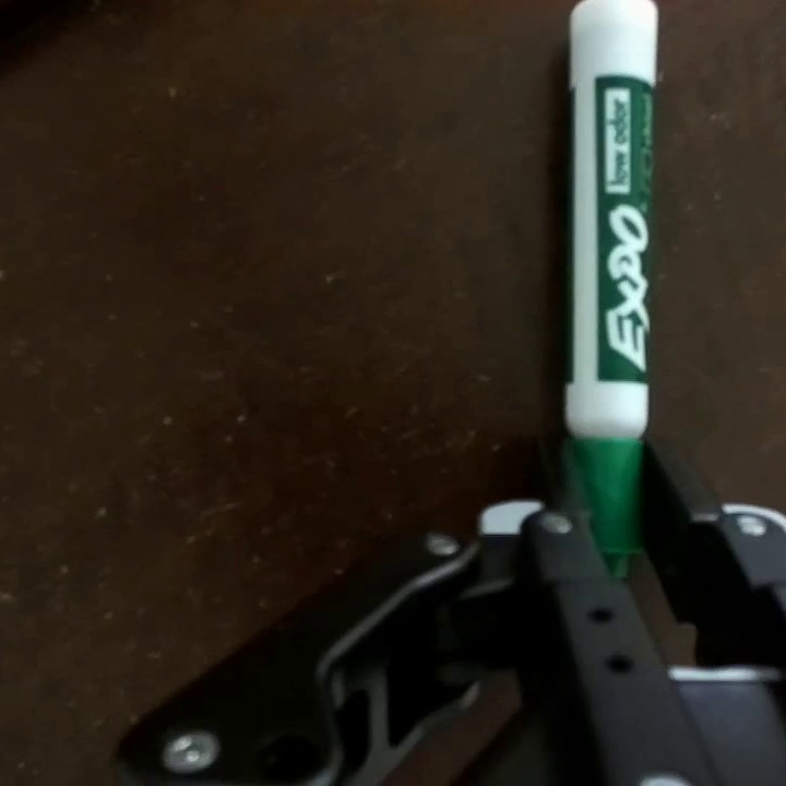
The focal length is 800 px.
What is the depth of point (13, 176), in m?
0.165
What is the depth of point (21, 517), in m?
0.164
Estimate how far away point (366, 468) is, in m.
0.174
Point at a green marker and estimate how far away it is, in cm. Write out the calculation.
Location: (617, 274)
Edge pixels: (568, 287), (649, 288)
Size in pixels = sqrt((649 - 568)**2 + (288 - 287)**2) = 81 px
True size ~ 1.7 cm
Depth = focal length * true size / size in pixels = 800 * 1.7 / 81 = 16.8 cm
